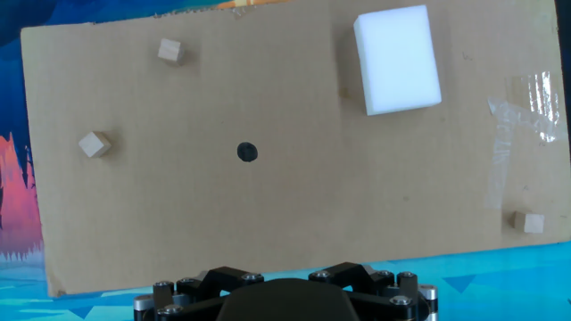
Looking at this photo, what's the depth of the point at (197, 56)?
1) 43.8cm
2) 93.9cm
1
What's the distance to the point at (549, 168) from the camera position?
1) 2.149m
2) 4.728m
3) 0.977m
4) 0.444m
4
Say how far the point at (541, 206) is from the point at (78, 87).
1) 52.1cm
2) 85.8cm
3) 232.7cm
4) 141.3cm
1
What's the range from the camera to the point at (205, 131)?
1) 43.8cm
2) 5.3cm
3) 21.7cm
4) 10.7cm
1
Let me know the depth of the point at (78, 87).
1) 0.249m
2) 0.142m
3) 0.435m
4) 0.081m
3
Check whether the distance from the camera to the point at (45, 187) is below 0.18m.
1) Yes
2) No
2
